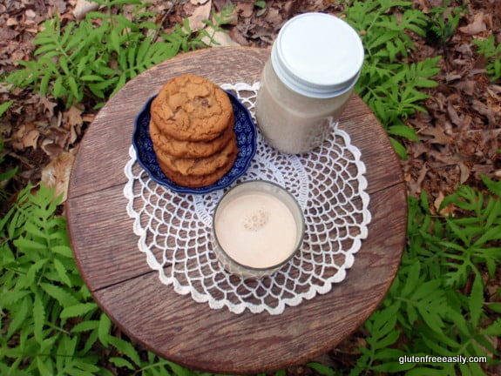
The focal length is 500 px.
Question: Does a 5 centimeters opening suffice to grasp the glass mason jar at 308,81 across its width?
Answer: no

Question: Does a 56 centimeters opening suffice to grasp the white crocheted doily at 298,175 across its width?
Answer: yes

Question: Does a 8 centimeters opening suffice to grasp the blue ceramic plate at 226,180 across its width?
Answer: no

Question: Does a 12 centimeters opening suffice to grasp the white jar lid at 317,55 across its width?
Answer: yes

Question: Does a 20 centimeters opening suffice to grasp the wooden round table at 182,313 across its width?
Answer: no

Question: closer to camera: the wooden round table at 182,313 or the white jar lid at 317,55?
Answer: white jar lid

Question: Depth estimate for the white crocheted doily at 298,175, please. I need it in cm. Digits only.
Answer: 61.5

